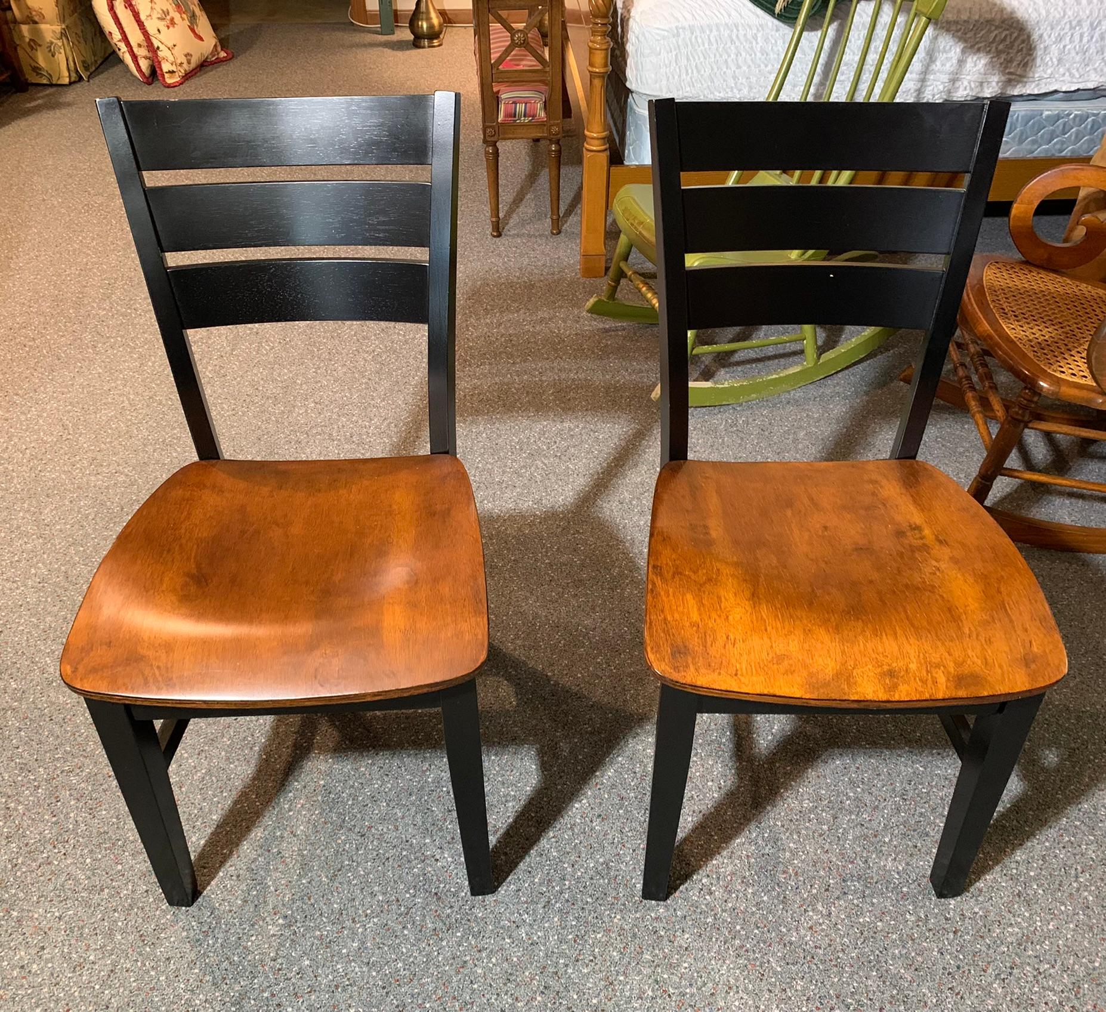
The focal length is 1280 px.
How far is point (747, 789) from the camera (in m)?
1.66
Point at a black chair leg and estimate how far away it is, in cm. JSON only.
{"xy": [668, 786], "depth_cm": 141.4}
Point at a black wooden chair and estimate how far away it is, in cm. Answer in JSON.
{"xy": [287, 528], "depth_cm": 143.8}
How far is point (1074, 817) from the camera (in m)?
1.62
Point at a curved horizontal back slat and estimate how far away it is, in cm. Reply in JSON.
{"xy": [826, 135], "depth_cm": 142.3}
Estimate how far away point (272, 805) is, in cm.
163.4
